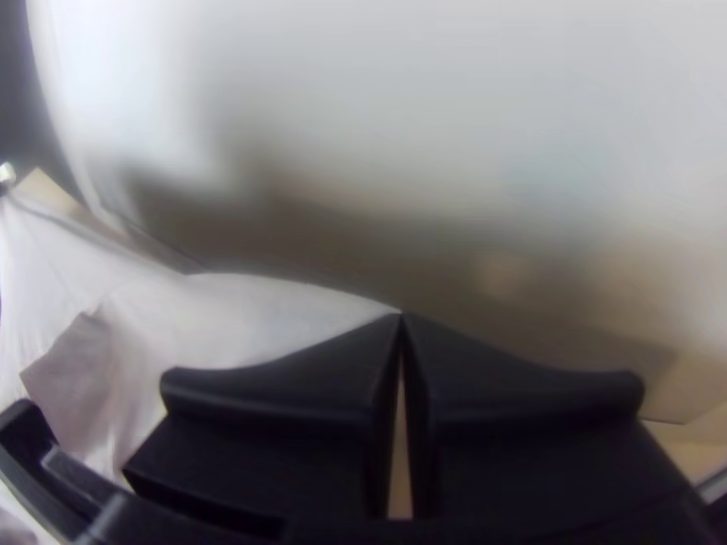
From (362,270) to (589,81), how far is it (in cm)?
37.9

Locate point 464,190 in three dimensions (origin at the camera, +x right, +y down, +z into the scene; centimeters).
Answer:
(10.0, -8.1, 32.7)

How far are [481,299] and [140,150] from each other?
70.6 centimetres

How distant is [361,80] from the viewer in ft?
0.949

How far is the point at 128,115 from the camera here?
533 mm

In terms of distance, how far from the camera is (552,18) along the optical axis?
0.172m

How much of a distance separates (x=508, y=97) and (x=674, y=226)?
0.689 feet

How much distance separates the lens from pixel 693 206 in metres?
0.207

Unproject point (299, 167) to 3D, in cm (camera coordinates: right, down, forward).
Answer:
(-8.2, -12.9, 41.2)

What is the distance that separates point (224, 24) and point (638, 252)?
0.523 m

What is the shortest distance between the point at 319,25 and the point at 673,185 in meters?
0.362

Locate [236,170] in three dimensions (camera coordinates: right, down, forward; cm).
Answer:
(-19.2, -14.7, 47.7)

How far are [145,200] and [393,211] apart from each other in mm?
680

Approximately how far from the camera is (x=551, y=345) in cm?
43.7

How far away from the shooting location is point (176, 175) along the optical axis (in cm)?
57.6

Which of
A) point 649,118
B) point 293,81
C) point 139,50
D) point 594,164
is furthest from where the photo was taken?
point 139,50

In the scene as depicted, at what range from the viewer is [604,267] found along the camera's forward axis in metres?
0.309

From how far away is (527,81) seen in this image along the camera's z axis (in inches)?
8.67

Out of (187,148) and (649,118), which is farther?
(187,148)

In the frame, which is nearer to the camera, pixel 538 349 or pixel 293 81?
pixel 293 81

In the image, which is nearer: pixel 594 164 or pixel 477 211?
pixel 594 164

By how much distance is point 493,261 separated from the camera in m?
0.378

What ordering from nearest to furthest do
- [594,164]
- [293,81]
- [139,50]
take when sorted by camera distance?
[594,164]
[293,81]
[139,50]
